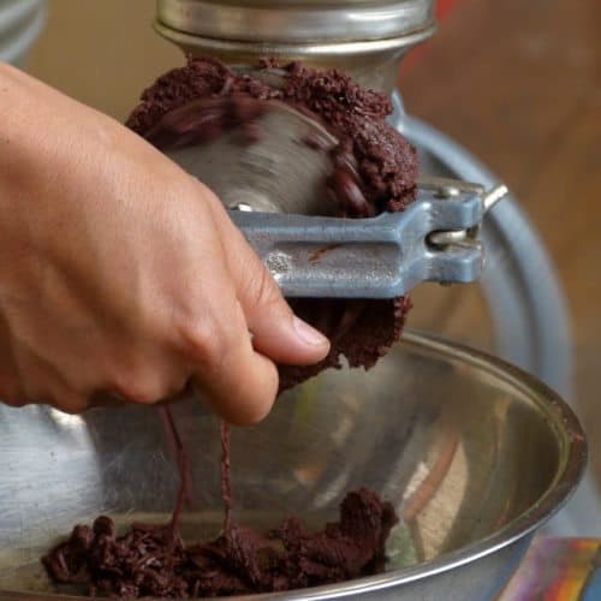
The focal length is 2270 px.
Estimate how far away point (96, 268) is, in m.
0.737
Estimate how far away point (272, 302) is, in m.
0.784
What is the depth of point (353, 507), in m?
0.960
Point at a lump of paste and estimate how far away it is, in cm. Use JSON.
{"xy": [349, 183], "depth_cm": 82.9}
